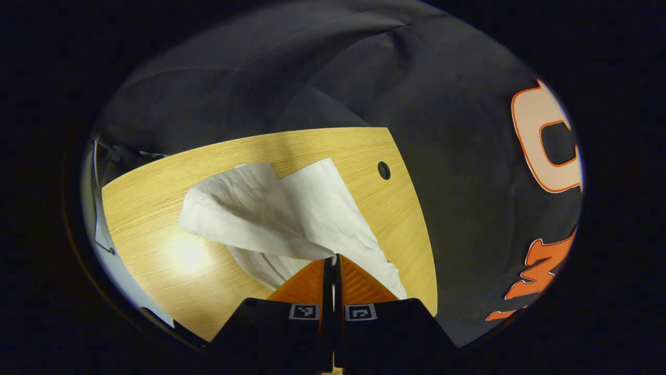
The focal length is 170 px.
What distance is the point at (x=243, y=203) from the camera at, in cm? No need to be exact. 21 cm
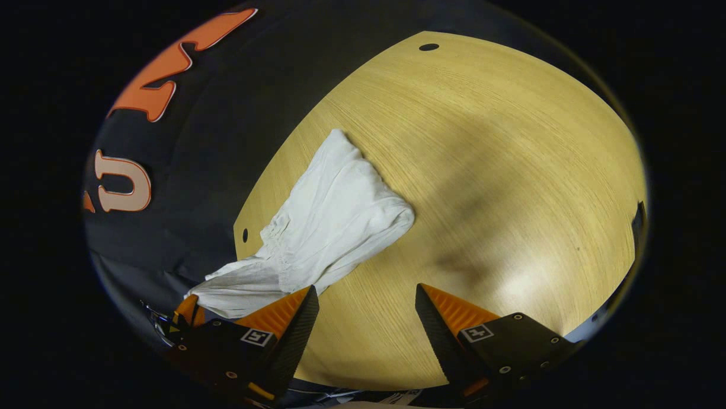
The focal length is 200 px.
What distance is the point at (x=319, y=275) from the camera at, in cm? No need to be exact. 27 cm
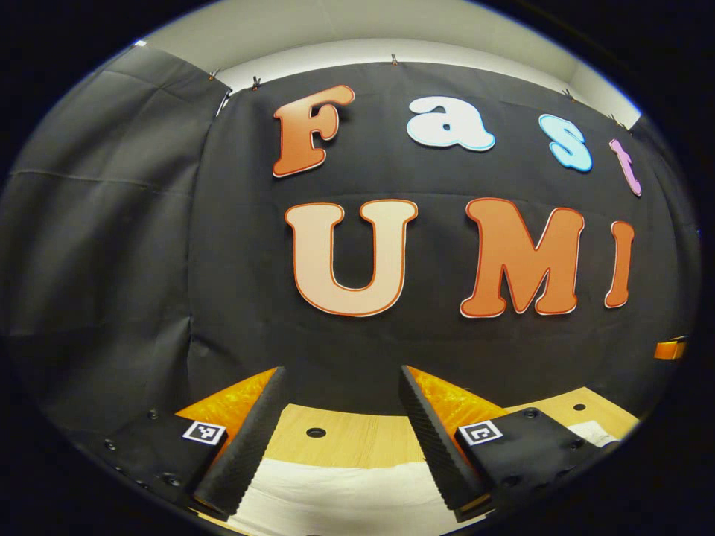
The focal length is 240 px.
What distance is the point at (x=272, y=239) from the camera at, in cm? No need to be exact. 64 cm
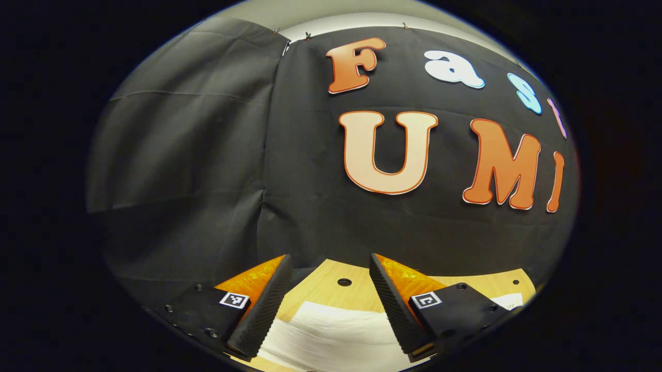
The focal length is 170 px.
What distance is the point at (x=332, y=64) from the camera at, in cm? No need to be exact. 56 cm
